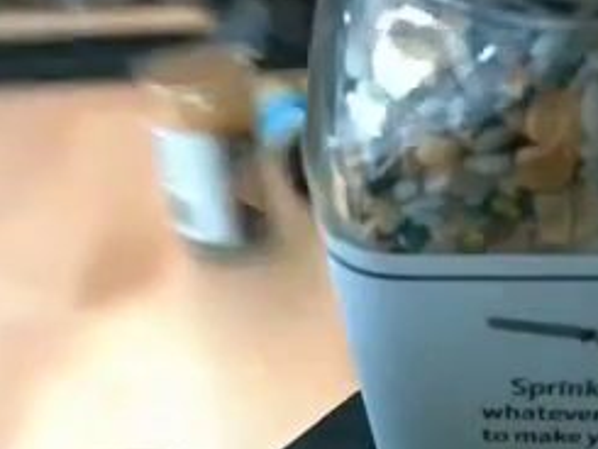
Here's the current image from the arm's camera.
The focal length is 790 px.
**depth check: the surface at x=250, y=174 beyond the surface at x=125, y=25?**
No

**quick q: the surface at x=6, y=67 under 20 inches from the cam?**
No

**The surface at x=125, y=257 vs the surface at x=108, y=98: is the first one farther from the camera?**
No

